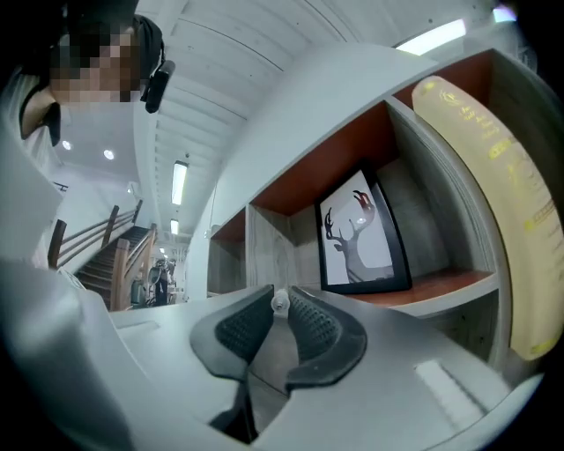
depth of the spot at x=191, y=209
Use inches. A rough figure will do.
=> That's 119 in.
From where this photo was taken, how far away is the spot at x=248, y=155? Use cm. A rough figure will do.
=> 90 cm, roughly.
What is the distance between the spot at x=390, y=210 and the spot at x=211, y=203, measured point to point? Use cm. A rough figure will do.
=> roughly 205 cm
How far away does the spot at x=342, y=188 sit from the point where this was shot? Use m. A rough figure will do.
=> It's about 0.24 m away.
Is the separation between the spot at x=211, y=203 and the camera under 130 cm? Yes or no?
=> No
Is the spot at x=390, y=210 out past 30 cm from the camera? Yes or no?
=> No
